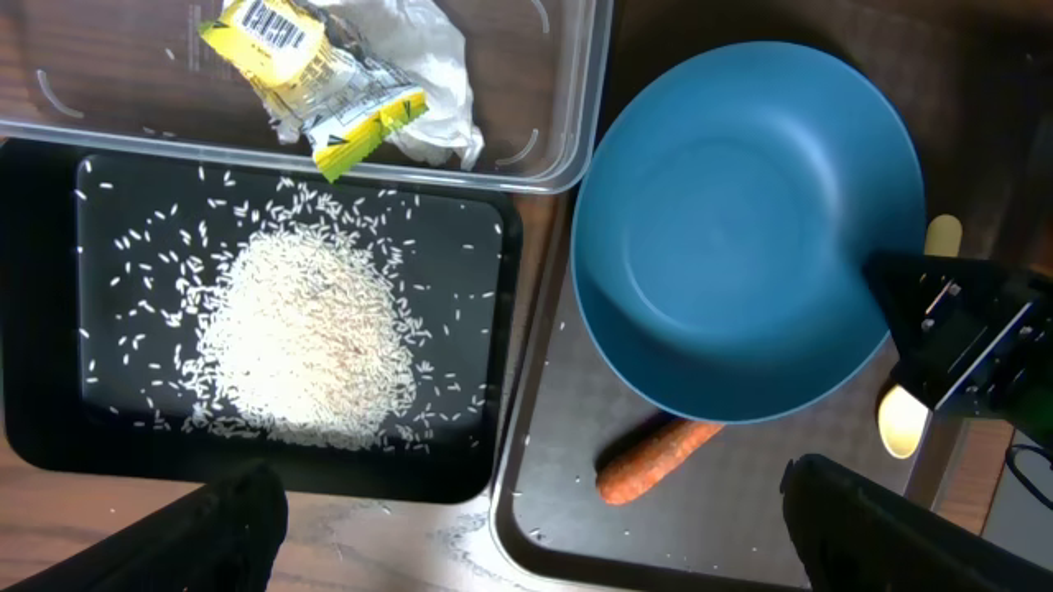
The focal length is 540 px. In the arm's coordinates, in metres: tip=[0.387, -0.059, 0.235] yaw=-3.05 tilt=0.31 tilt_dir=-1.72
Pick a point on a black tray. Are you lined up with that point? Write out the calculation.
Black tray: at (68, 433)
Where the gripper would land: (498, 291)
Gap right in the picture: about -0.260 m
Gap up in the picture: about -0.086 m
Picture right, in the arm's axes = (cos(yaw), sin(yaw)) = (cos(-3.05), sin(-3.05)) = (-0.996, -0.091)
Picture up, in the arm's axes = (-sin(yaw), cos(yaw)) = (0.091, -0.996)
Move = gap right * picture right + gap up * picture up = -0.260 * (-0.996, -0.091) + (-0.086) * (0.091, -0.996) = (0.251, 0.109) m
Target = tip + move = (0.387, -0.059) + (0.251, 0.109) = (0.638, 0.050) m
Distance to move = sqrt(0.251^2 + 0.109^2) = 0.274 m
Lined up (within 0.02 m)? 0.274 >= 0.02, so no
